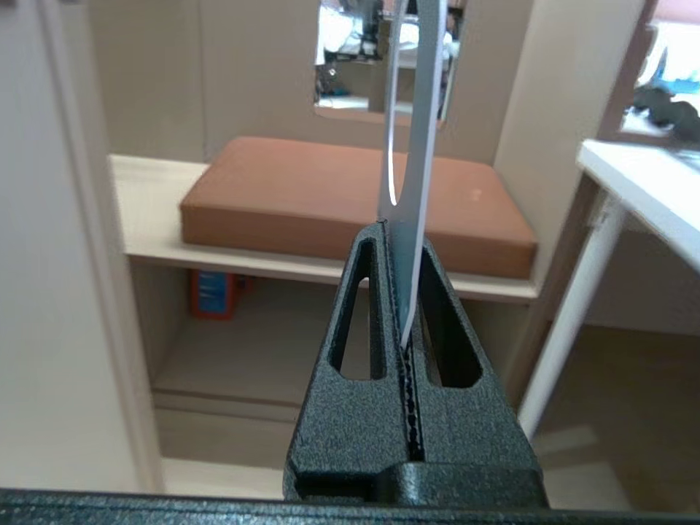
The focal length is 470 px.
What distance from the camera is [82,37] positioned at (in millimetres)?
480

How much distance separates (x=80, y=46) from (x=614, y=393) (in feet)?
4.663

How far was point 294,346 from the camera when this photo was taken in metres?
1.227

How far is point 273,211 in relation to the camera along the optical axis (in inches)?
35.07

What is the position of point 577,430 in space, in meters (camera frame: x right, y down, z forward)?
(0.568, 0.421, 1.180)

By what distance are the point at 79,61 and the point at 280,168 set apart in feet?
1.974

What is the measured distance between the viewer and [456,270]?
0.937 m

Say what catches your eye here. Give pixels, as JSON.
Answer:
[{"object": "sign", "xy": [417, 109]}]

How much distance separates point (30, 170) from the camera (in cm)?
52.1

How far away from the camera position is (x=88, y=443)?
76.4cm

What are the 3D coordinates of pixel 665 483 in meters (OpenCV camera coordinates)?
(0.724, 0.507, 1.082)

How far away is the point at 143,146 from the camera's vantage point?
1.280 metres

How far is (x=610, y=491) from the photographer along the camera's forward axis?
104.5 centimetres

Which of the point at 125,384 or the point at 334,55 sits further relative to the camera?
the point at 334,55

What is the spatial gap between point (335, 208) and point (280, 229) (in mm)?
115

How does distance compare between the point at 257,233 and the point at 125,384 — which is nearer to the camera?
the point at 125,384

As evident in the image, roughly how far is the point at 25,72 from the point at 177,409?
0.829 m

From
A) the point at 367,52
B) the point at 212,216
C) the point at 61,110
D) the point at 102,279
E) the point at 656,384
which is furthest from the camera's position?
the point at 656,384
